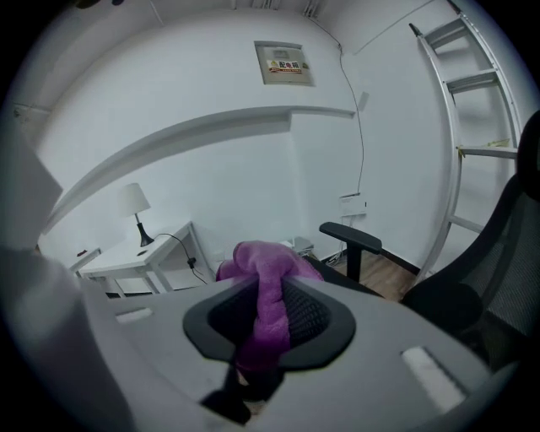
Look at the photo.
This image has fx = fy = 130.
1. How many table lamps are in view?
There is one table lamp.
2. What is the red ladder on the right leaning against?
The ladder is not red but silver-grey, and it leans against the white wall.
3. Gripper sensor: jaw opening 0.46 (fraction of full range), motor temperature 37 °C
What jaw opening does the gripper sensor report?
The jaw opening is 0.46 of its full range.
4. camera to the spot at (194, 230) distance pls
[centimeters]
95.5
5. Compute the depth of the spot at (261, 107) in camera coordinates. [centimeters]
72.9
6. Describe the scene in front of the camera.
The wide fisheye view shows a white-walled room with a soft cloth item at the gripper in the foreground. A small white table with a lamp stands on the left, while a black office chair and a metal ladder are on the right. A panel with a label is mounted high on the wall.
7. i need the depth for the spot at (320, 250)
[centimeters]
117.3
8. Not the pixel distance, the real one: how far is the spot at (261, 107) from the purple cloth at (266, 268)? [centimeters]
99.4
